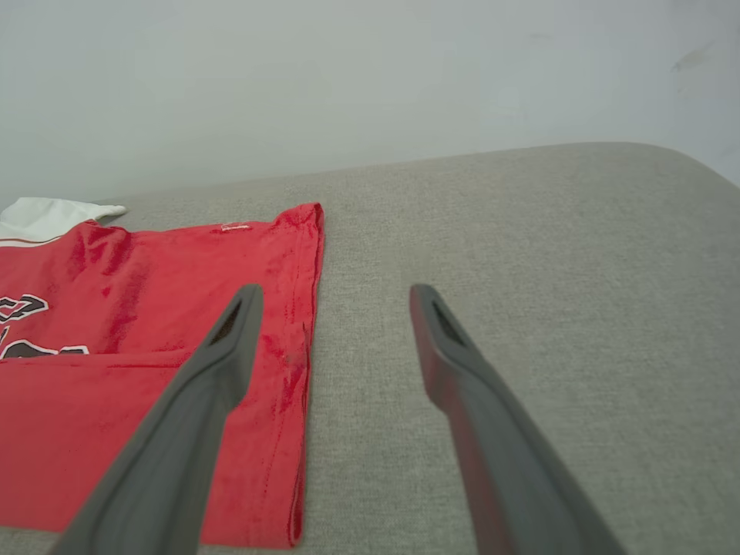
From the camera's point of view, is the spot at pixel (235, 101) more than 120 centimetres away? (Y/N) N
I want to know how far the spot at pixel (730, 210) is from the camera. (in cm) Depth: 30.9 centimetres.
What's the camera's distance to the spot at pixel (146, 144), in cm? Maybe 53.7 centimetres.
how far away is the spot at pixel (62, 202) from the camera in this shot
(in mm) It's 395 millimetres away.
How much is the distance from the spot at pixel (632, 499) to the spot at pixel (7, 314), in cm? Approximately 42.2 centimetres.
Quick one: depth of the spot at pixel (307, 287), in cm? Estimated at 25.6 centimetres.
